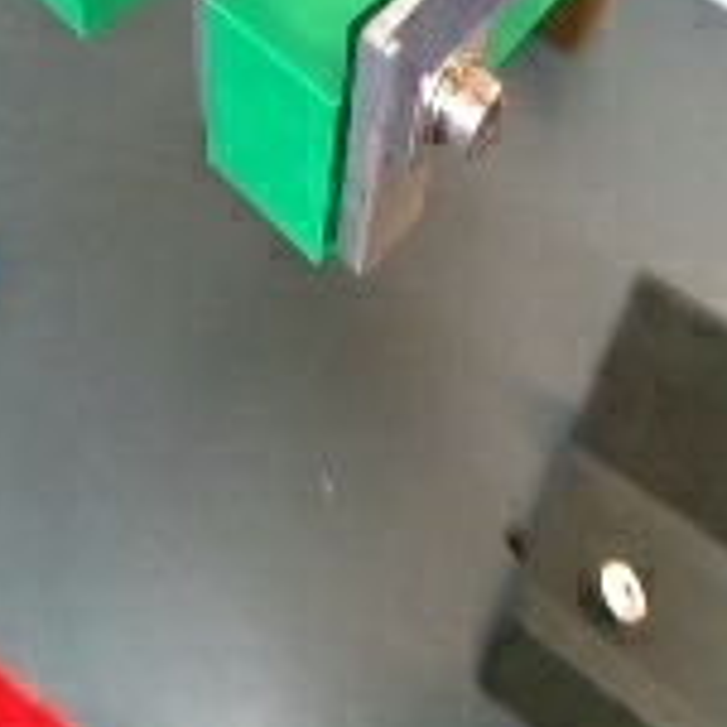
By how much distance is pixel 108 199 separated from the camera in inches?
9.96

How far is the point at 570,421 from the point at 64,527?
0.150 metres

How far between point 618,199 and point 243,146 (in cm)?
16.2

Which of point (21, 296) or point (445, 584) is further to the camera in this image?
point (21, 296)

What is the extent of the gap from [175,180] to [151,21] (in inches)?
2.45

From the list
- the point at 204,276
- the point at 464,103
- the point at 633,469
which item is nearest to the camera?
the point at 464,103

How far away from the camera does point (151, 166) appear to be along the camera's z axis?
25.9 centimetres

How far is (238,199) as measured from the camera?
0.256 metres

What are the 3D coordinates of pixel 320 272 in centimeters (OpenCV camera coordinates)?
(-1.5, -2.3, 24.7)

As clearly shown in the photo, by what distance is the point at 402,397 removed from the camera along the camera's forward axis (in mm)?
233

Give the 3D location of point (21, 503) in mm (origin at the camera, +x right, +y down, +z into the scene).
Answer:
(-100, 31, 212)

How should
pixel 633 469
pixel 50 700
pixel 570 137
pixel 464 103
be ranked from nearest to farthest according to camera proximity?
pixel 464 103
pixel 50 700
pixel 633 469
pixel 570 137

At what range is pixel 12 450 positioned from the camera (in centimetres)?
21.8

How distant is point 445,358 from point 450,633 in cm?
6.2

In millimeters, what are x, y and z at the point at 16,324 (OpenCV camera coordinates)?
(-113, -9, 233)

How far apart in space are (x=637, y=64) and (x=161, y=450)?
0.659ft

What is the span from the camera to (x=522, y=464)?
0.228m

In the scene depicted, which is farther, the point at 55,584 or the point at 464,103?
the point at 55,584

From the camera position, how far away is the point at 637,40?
292mm

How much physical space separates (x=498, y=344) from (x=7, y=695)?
16.6 cm

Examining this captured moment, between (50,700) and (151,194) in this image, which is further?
(151,194)

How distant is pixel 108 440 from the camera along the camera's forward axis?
0.221 metres

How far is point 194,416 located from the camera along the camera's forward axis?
22.6 cm
